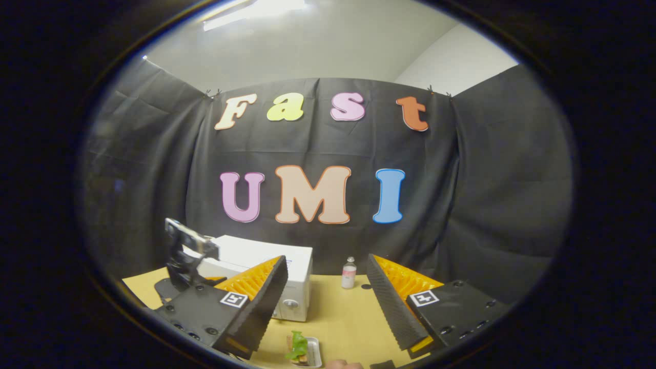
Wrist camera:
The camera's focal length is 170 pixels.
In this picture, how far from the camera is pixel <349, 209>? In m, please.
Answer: 0.783 m
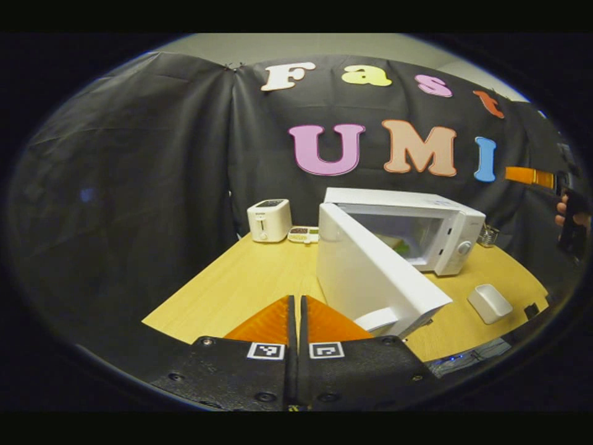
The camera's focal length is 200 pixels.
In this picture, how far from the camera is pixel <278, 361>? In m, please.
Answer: 0.060 m
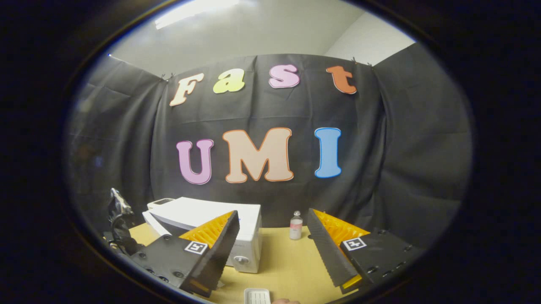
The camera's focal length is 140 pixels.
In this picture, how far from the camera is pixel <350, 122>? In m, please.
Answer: 0.671 m
